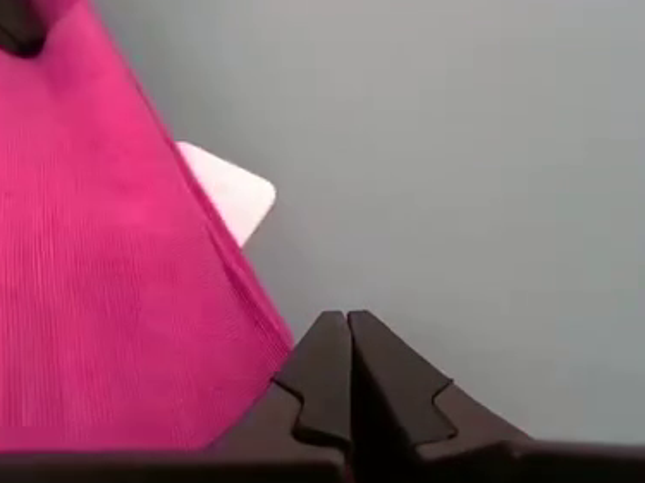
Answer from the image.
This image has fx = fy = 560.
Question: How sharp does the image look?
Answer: Somewhat soft and blurry.

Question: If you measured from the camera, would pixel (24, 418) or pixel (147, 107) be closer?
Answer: pixel (24, 418)

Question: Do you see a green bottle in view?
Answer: No, there isn't one.

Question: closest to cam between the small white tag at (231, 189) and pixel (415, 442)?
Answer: pixel (415, 442)

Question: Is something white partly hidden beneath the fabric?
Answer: Yes, a white corner sticks out from under its edge.

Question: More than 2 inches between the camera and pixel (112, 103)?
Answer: yes

